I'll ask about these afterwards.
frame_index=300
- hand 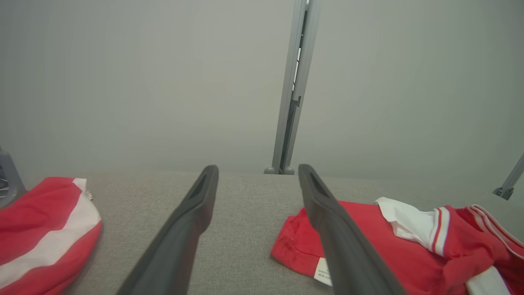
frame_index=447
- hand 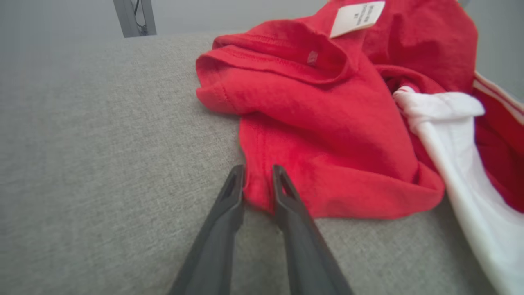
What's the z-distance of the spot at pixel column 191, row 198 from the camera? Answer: 3.8 inches
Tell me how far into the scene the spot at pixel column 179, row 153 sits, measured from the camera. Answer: 4.4 inches
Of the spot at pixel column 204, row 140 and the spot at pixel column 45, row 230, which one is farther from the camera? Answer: the spot at pixel column 204, row 140
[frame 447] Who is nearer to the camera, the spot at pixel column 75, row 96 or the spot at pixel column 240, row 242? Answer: the spot at pixel column 240, row 242
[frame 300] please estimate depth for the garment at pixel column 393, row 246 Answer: 9.5 inches
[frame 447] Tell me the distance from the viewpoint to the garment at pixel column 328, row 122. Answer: 4.3 inches
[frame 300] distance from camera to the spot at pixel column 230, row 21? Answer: 21.0 inches
